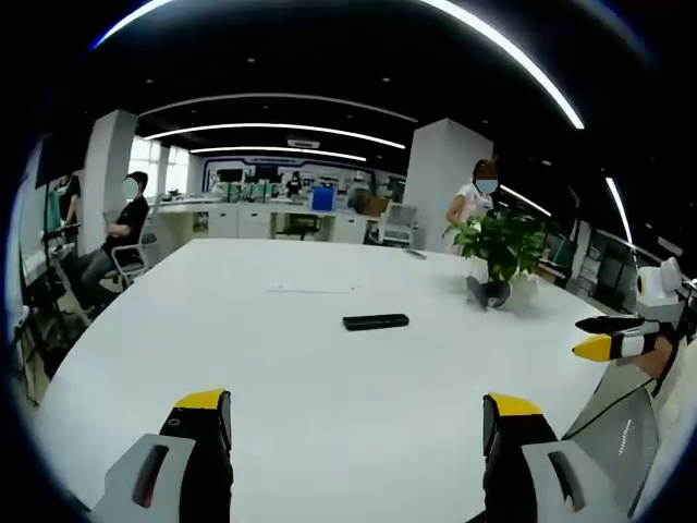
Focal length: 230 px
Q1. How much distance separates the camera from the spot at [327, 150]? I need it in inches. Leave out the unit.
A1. 175.5

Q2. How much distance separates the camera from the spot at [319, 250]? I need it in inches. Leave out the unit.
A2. 38.3

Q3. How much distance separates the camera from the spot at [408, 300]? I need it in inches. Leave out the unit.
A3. 24.5

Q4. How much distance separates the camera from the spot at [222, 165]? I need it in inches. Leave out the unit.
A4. 162.1

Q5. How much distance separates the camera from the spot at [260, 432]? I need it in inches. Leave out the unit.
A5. 8.2

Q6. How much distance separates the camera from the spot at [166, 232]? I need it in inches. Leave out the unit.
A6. 79.0

